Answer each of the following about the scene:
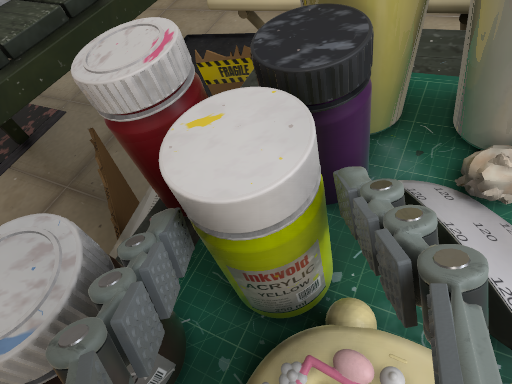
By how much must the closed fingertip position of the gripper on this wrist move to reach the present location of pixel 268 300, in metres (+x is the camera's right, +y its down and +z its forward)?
(0.004, 0.040, 0.033)

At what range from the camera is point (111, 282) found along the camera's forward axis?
11.4cm

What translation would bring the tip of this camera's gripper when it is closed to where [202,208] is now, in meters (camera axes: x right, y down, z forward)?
(-0.021, -0.009, -0.025)

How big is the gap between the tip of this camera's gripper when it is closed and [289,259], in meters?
0.019

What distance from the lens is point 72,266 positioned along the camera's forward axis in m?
0.128

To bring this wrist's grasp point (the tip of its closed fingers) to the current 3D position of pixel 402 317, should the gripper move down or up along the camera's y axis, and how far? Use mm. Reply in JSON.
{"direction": "down", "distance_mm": 19}

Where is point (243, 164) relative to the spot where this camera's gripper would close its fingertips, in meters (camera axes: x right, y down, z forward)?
(-0.007, -0.024, -0.023)

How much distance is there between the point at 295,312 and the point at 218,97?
122 mm

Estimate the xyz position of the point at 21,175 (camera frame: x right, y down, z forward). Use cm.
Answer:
(-67.7, -4.8, 104.2)

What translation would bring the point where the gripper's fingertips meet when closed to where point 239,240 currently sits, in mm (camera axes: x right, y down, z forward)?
(-9, 4, -8)

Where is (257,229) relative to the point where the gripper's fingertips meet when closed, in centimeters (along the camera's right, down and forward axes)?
(-0.2, -0.1, -1.8)

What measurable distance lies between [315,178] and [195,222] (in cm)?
5.1

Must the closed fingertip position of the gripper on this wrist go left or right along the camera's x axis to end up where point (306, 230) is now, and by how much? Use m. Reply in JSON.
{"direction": "right", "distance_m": 0.018}

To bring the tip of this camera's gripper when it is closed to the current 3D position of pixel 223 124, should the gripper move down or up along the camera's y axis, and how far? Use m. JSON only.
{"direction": "up", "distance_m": 0.041}

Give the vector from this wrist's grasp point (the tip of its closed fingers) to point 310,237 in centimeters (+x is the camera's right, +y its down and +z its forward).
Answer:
(2.1, 0.4, 0.4)

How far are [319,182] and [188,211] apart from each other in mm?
53

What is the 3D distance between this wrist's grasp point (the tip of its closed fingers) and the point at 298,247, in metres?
0.018

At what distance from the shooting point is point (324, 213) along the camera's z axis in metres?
0.160

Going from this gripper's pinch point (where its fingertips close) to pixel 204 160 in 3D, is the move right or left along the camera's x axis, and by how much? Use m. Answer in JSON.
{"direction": "left", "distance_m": 0.021}

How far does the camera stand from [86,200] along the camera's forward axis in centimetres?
92.0
